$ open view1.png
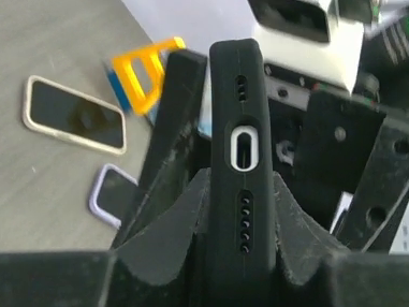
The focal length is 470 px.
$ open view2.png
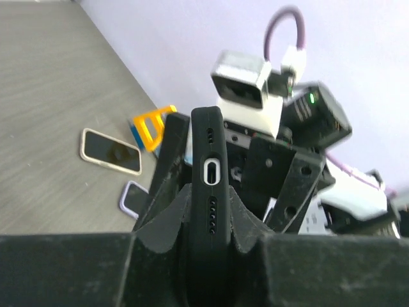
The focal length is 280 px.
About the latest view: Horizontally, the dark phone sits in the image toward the left.
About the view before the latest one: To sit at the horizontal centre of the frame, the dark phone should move right.
